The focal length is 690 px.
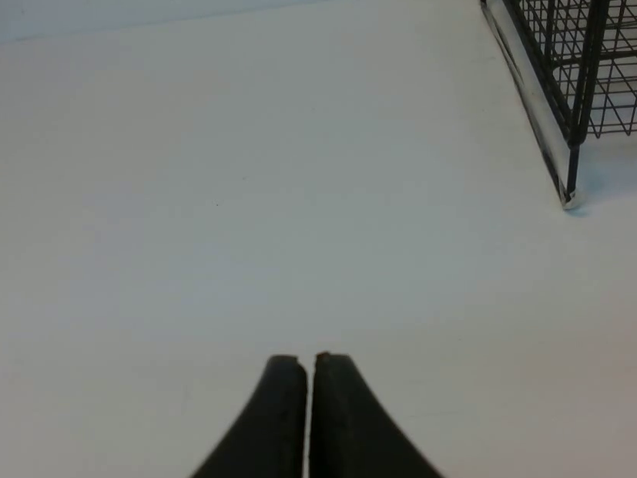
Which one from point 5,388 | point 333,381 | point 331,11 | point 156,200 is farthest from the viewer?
point 331,11

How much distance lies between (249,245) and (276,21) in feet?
0.885

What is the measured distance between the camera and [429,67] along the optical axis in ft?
1.604

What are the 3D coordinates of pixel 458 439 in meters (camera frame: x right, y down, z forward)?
(0.054, 0.077, 0.271)

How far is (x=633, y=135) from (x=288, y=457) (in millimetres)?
388

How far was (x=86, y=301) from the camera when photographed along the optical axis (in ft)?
1.148

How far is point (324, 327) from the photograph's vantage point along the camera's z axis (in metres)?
0.321

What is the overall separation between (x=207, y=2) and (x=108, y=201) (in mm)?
247

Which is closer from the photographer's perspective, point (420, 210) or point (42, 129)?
point (420, 210)

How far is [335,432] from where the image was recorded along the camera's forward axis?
0.088 metres

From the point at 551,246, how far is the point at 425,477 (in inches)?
11.36

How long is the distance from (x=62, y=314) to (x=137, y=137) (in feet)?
0.510

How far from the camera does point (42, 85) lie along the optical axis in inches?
20.72

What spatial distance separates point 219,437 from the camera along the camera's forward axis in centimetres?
28.4

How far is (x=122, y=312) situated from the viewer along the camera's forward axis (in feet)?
1.119

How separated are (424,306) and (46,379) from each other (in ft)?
0.580

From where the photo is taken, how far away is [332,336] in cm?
31.6

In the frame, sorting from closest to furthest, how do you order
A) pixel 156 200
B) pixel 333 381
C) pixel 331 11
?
pixel 333 381 < pixel 156 200 < pixel 331 11

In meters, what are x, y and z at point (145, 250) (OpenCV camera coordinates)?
(-0.094, 0.006, 0.375)

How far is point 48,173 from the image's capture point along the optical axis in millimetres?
438

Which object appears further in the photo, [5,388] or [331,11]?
[331,11]

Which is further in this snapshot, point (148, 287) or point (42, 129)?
point (42, 129)

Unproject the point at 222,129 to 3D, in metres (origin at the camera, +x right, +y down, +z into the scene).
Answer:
(-0.063, -0.072, 0.455)
